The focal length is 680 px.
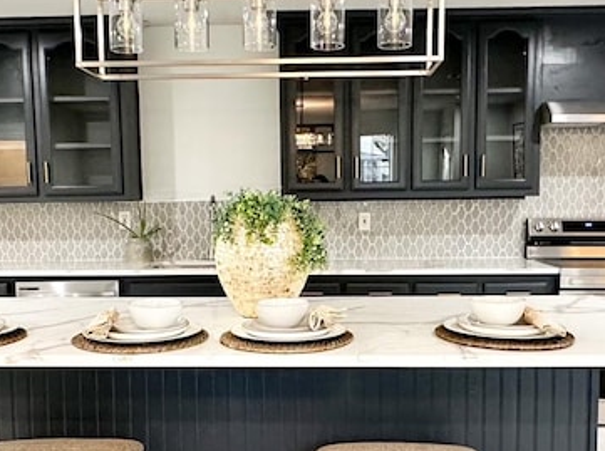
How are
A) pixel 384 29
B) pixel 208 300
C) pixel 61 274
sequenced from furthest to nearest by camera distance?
pixel 61 274 > pixel 208 300 > pixel 384 29

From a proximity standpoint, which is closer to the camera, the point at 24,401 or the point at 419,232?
the point at 24,401

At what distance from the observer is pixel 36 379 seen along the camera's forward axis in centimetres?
205

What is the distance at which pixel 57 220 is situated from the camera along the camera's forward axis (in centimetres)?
453

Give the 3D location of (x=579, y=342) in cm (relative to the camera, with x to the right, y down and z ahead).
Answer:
(71, 30, 175)

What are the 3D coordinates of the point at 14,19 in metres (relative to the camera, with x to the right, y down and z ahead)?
(-1.74, -1.24, 4.10)

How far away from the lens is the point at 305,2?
3905 mm

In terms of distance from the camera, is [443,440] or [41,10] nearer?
[443,440]

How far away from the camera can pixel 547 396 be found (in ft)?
6.55

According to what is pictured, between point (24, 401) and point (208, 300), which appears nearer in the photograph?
point (24, 401)

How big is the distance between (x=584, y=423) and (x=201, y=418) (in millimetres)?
1134

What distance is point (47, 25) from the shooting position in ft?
13.5

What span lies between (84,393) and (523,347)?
1.29 meters

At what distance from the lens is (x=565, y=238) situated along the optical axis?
14.3 feet

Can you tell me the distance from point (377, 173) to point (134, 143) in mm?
1514

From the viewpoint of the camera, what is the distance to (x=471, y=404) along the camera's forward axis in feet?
6.60

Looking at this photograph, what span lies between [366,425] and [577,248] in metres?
2.85

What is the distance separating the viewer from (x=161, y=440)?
2.03 metres

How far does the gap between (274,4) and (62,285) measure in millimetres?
2587

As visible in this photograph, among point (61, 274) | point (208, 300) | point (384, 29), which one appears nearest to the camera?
point (384, 29)

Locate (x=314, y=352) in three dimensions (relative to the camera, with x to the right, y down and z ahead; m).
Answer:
(0.03, 0.32, 1.67)

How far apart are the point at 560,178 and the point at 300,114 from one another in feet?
5.73

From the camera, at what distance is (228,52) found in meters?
4.41
